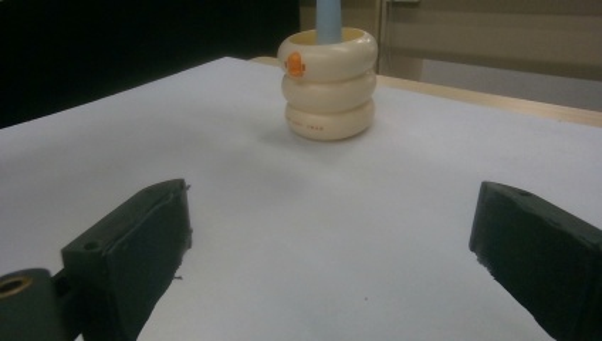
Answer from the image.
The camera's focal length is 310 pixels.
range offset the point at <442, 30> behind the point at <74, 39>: 76.9 cm
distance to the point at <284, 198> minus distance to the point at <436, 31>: -121.7 cm
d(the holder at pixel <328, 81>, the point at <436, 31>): 146.5 cm
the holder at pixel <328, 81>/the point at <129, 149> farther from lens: the point at <129, 149>
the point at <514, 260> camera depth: 7.4 cm
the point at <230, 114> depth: 41.4 cm
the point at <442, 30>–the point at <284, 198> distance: 154.8 cm
